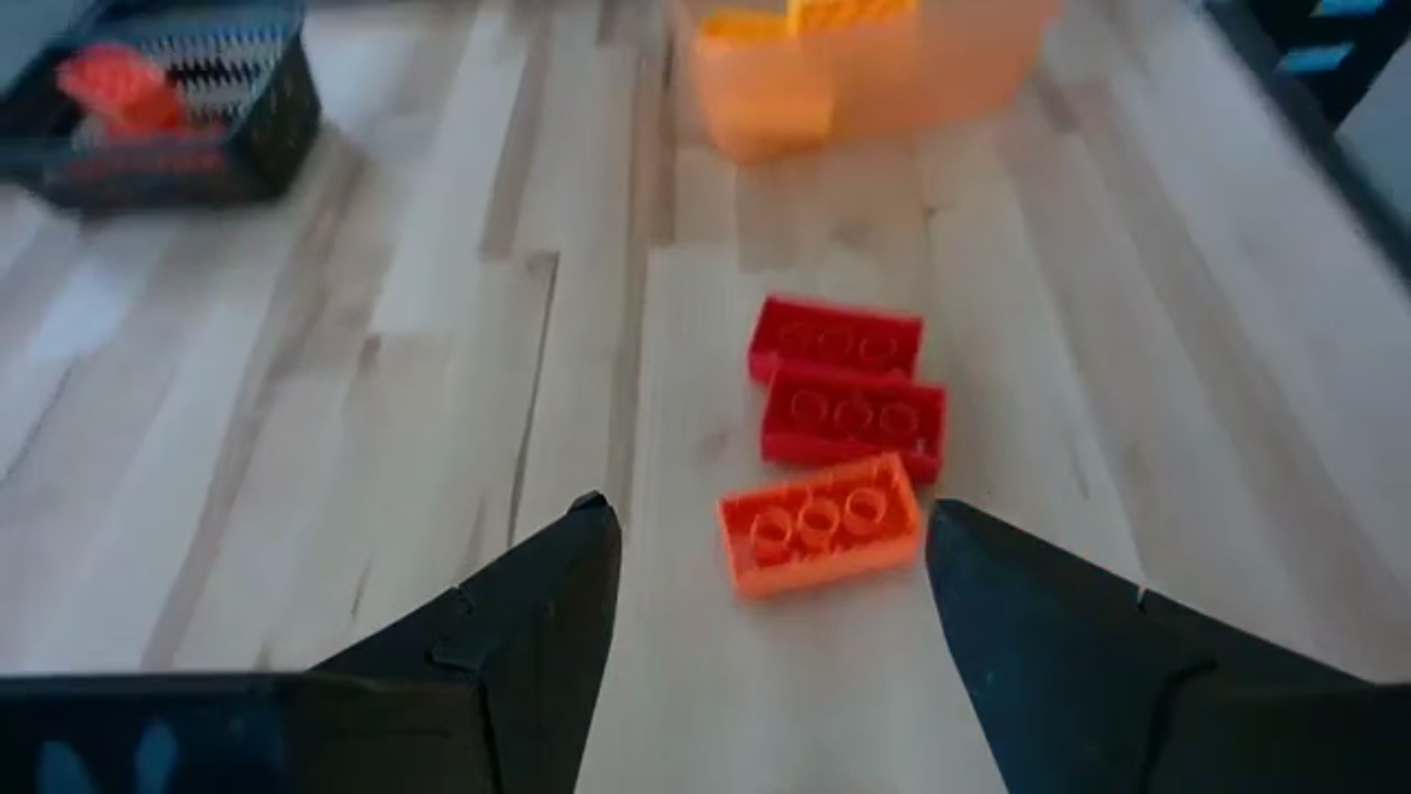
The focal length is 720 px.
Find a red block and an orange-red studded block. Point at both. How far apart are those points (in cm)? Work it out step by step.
Red block: pixel (816, 334), depth ≈ 28.2 cm
Orange-red studded block: pixel (816, 530), depth ≈ 24.0 cm
Difference in the image plane ≈ 7.0 cm
Depth difference = 28.2 - 24.0 = 4.2 cm
Straight-line distance = sqrt(difference in the image plane^2 + depth difference^2) = sqrt(7.0^2 + 4.2^2) = 8.2 cm
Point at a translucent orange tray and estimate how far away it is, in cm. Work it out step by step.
Position in the image: (801, 89)
Edge pixels: (693, 81), (1021, 81)
Span in the image = 1021 - 693 = 328 px
Physical span ≈ 17.0 cm
Depth = focal length * physical span / span in the image = 720 * 17.0 / 328 = 37.3 cm
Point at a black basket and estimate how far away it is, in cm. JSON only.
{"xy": [228, 51], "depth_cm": 41.2}
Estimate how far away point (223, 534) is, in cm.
27.9
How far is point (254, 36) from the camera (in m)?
0.407
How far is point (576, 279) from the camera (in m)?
0.338
